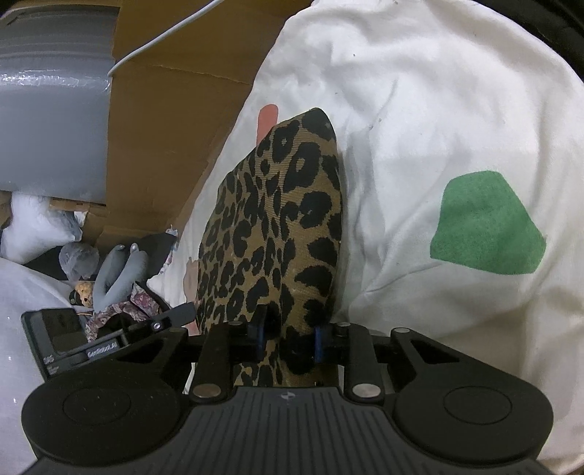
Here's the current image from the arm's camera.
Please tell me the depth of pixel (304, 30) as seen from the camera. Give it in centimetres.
18.6 centimetres
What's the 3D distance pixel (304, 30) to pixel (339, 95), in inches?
3.8 inches
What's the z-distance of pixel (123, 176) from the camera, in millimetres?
516 millimetres
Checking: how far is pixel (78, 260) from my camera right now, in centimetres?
69.9 centimetres
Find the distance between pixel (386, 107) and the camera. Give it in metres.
0.130 metres
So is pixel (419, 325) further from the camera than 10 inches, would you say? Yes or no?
no
